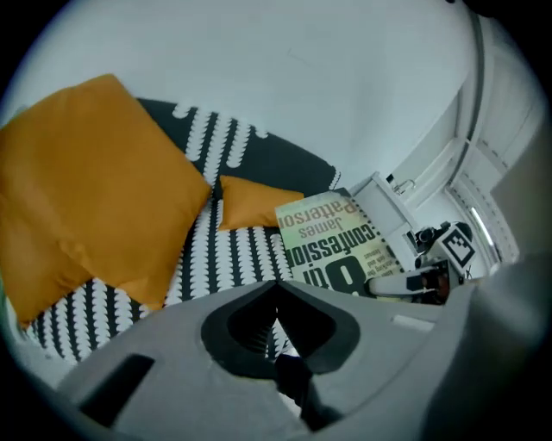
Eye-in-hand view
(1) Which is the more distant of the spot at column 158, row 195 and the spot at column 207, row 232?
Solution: The spot at column 207, row 232, by depth.
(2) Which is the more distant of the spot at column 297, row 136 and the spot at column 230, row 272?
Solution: The spot at column 297, row 136, by depth.
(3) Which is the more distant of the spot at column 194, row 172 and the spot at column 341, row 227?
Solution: The spot at column 194, row 172, by depth.
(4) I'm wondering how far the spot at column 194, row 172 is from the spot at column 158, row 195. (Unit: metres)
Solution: Approximately 0.149 m.
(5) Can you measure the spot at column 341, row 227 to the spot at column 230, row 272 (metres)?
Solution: Looks like 0.309 m.
